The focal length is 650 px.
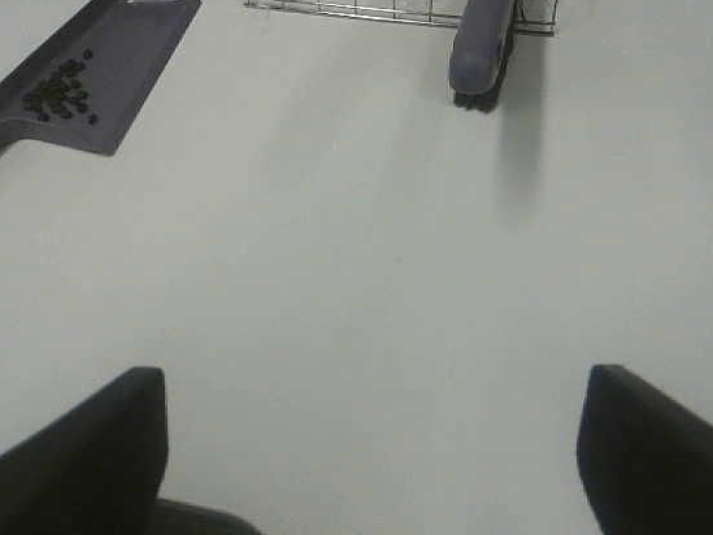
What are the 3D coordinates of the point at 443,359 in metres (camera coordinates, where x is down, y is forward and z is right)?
(0.055, 0.391, 0.052)

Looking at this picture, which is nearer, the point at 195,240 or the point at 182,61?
the point at 195,240

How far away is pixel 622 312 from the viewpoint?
1.323 feet

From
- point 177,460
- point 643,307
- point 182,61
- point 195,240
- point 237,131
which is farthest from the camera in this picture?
point 182,61

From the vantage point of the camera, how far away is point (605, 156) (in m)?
0.484

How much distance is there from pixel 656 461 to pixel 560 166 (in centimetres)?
41.4

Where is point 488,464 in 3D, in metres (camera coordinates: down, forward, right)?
(0.106, 0.353, 0.071)

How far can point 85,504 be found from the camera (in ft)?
0.297

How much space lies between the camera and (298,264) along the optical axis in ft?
1.435

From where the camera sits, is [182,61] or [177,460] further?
[182,61]

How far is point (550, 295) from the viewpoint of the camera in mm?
414

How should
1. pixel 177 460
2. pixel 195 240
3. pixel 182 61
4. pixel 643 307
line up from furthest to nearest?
pixel 182 61 → pixel 195 240 → pixel 643 307 → pixel 177 460

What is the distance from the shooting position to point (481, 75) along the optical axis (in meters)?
0.365

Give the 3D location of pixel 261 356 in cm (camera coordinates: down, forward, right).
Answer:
(5.4, 39.8, -5.7)

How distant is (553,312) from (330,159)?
0.202 metres

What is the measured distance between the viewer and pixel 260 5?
24.51 inches

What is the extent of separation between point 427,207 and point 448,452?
0.178 m

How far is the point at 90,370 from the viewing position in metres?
0.398

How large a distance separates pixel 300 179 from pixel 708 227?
28.7cm

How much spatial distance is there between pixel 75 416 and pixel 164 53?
1.778 feet

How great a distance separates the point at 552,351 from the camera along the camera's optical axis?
1.281 feet

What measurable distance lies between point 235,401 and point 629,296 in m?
0.251
